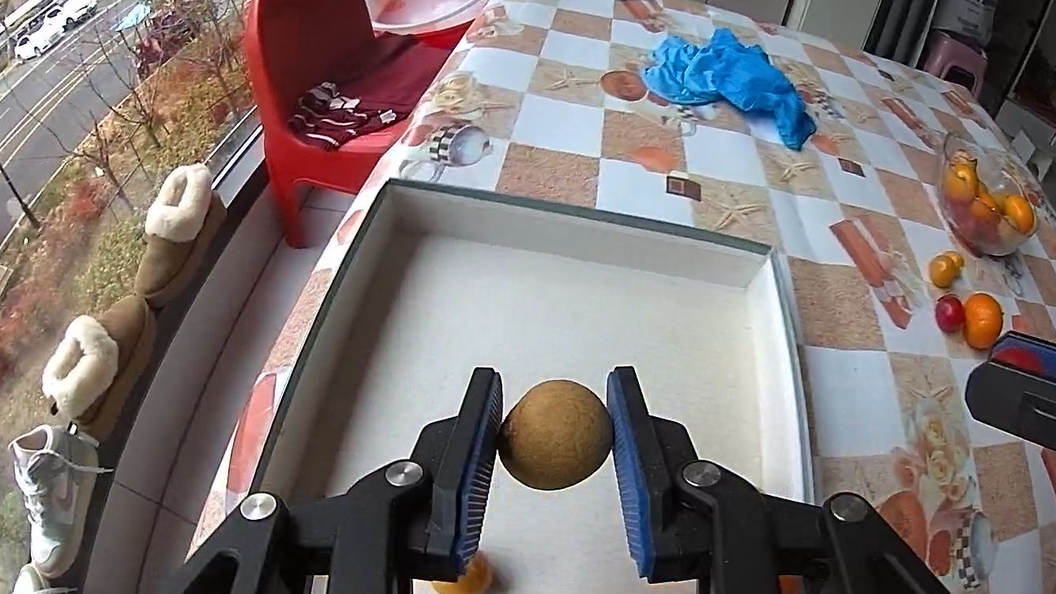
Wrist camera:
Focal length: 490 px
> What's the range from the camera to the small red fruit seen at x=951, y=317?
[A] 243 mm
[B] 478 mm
A
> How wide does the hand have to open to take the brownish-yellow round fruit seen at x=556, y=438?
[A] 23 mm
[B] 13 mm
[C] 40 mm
A
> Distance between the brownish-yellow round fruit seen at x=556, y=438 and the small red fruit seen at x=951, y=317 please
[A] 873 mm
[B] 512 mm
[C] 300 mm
C
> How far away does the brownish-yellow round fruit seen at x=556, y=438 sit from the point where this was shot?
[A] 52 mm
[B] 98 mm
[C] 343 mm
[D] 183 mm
B
